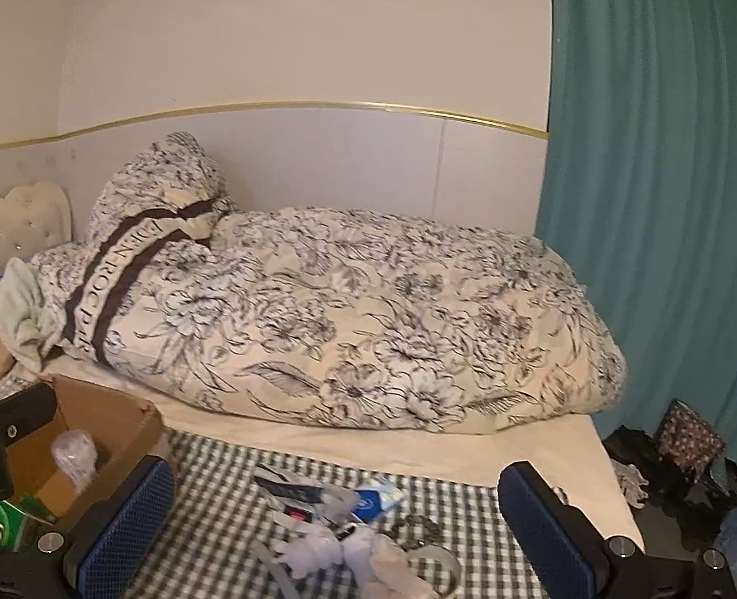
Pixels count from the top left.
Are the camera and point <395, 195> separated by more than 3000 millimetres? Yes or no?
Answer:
no
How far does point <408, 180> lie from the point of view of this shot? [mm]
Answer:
1190 millimetres
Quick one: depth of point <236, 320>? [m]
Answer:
0.606 metres
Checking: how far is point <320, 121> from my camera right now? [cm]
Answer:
117.0 centimetres
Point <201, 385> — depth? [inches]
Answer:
22.4 inches
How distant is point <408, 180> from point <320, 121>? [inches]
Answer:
13.5 inches
